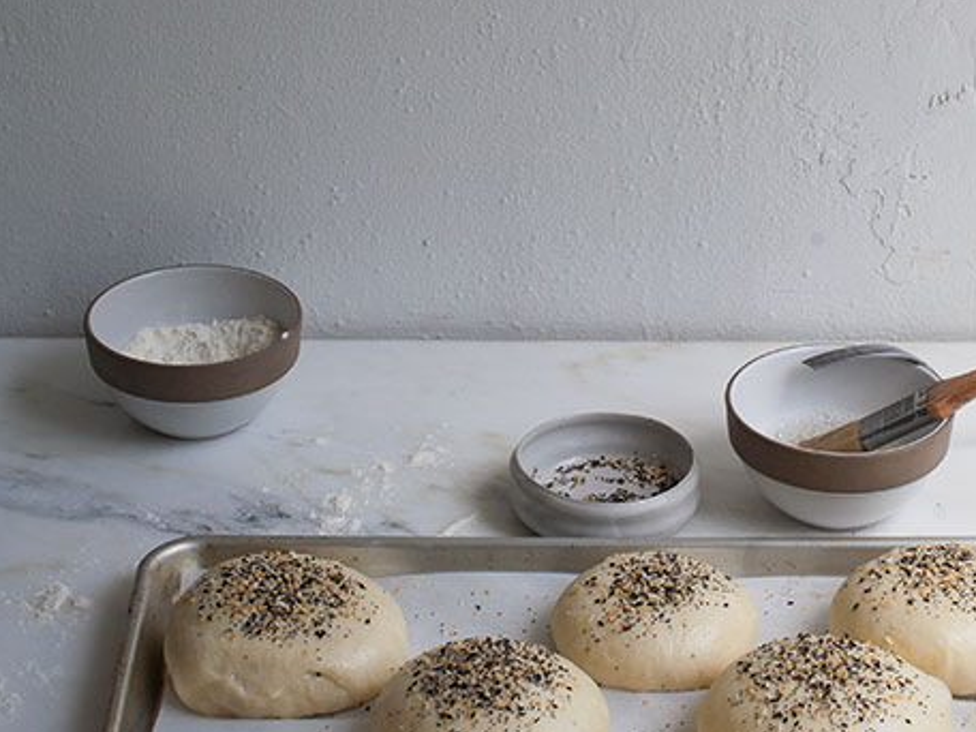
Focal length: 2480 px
The overall length of the bowl of everything seasoning mix @ 604,478 works out to 0.09 m.
Seen from the camera, the baking sheet @ 641,726 lies at a depth of 1.08 m.
The estimated depth of the bowl of everything seasoning mix @ 604,478 from the camera is 1.22 m.
